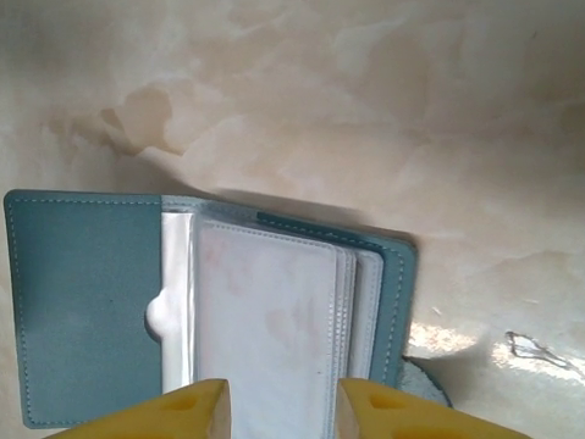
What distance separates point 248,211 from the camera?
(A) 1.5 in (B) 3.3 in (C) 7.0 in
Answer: C
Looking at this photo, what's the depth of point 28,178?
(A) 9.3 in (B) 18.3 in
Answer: A
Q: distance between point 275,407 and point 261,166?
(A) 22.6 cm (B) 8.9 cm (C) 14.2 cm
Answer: B
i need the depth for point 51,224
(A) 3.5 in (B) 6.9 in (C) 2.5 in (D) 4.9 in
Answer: B
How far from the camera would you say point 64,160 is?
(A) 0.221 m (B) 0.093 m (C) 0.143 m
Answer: A
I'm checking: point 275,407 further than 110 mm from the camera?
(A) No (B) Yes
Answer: B
